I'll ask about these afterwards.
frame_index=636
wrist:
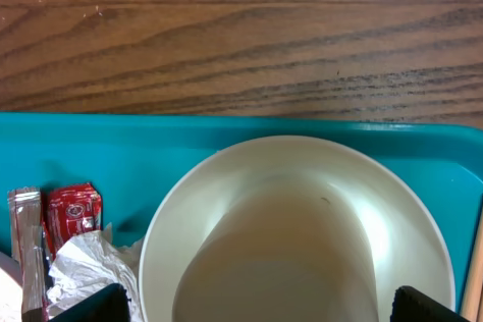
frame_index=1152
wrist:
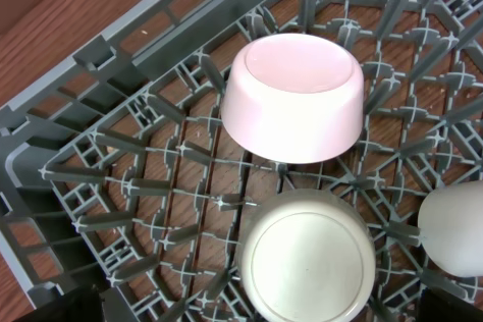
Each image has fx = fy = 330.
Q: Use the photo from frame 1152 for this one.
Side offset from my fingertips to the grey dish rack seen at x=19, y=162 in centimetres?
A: 22.7 left
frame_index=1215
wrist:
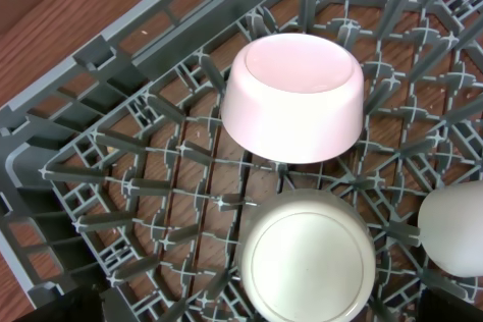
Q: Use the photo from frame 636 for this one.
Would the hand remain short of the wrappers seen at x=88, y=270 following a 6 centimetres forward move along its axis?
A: no
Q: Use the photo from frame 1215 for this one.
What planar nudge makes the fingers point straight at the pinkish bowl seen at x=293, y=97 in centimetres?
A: 2.1 right, then 3.1 up
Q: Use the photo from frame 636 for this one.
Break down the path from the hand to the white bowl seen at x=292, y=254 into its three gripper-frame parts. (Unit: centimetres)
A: 0.8 right, then 2.0 up, then 0.4 back
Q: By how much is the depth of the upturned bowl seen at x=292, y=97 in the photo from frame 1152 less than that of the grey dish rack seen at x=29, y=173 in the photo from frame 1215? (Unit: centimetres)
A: 10.2
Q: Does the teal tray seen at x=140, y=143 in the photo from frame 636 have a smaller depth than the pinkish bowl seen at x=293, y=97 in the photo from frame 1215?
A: yes
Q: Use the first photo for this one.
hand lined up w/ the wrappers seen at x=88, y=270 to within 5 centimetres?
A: no
